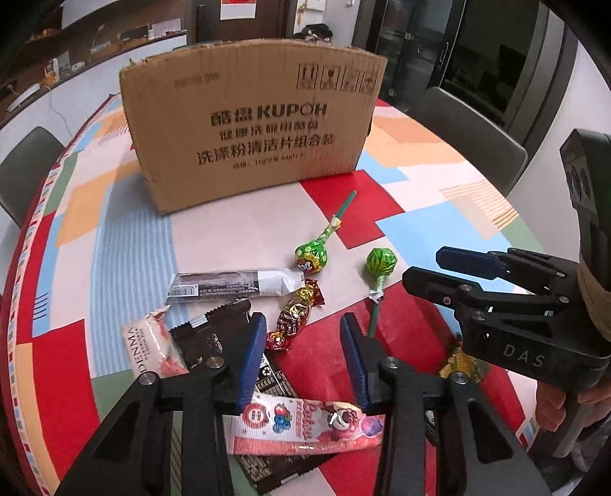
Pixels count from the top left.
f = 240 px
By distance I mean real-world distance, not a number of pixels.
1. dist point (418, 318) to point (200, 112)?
Roughly 0.243m.
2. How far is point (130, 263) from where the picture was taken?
0.175m from the camera.
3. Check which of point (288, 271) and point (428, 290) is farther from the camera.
Probably point (288, 271).
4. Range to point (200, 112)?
Approximately 0.142m.
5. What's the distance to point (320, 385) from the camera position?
Around 0.143m.
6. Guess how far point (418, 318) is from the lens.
It's 0.178m away.
